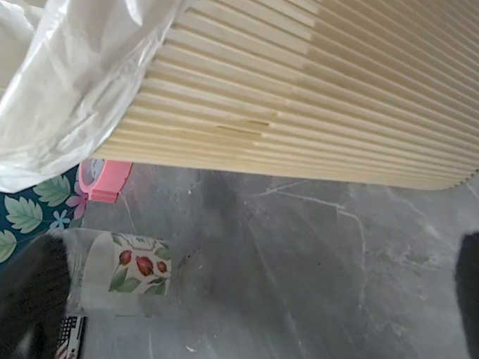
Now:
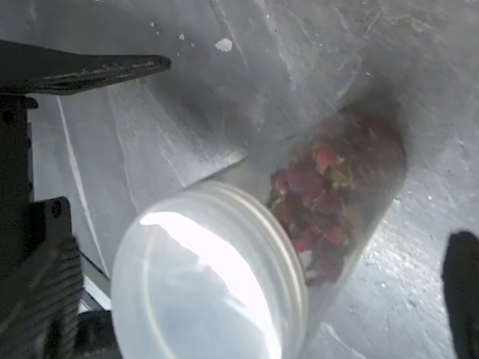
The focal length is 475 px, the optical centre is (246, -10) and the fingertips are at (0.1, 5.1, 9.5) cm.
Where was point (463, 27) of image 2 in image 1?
[426, 324]
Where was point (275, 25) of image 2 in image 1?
[305, 350]
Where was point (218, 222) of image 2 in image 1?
out of view
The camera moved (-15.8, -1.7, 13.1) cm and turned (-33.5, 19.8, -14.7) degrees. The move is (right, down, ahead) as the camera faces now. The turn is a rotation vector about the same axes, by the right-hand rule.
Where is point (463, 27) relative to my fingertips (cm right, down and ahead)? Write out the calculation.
In image 1: (426, 324)
Lens distortion: small
With the camera's turn undone = (426, 324) rotated by (33.5, -19.8, 14.7) degrees = (197, 5)
Shift in x = 197 - 463 = -266 px
Pixels from centre = 197 - 246 = -49 px
Depth = (focal length * move right - pixels from centre * move ahead) / shift = (475 * (-15.8) - (-49) * 13.1) / (-266) = (-7505 - (-641.9)) / (-266) = -6863.1 / (-266) = 25.8 cm
Right of the camera = (x - centre x) * depth / focal length = (463 - 246) * 25.8 / 475 = 11.8 cm
Down from the camera = (y - centre y) * depth / focal length = (27 - (-10)) * 25.8 / 475 = 2.0 cm
Offset = (right, down, depth) - fingertips = (11.8, 2.0, 25.8) - (0.1, 5.1, 9.5) = (11.7, -3.1, 16.3) cm
Is that point where the fingertips would close? no
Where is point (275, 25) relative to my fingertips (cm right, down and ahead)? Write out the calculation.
In image 1: (305, 350)
Lens distortion: small
With the camera's turn undone = (305, 350) rotated by (33.5, -19.8, 14.7) degrees = (95, 10)
Shift in x = 95 - 275 = -180 px
Pixels from centre = 95 - 246 = -151 px
Depth = (focal length * move right - pixels from centre * move ahead) / shift = (475 * (-15.8) - (-151) * 13.1) / (-180) = (-7505 - (-1978.1)) / (-180) = -5526.9 / (-180) = 30.7 cm
Right of the camera: about 1.9 cm
Down from the camera: about 2.1 cm
Offset = (right, down, depth) - fingertips = (1.9, 2.1, 30.7) - (0.1, 5.1, 9.5) = (1.8, -3.0, 21.2) cm
Is that point where the fingertips would close? no
